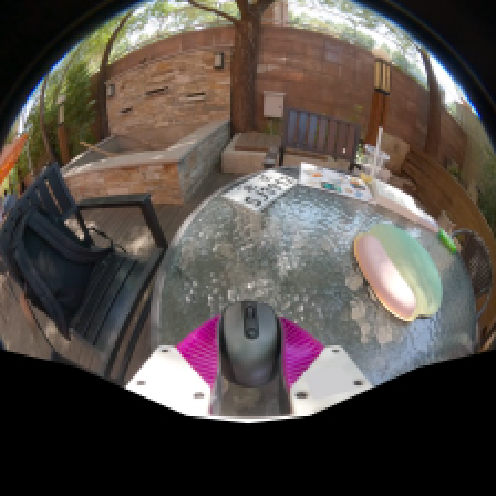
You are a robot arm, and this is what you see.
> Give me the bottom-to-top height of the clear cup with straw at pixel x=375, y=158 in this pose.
14.6 centimeters
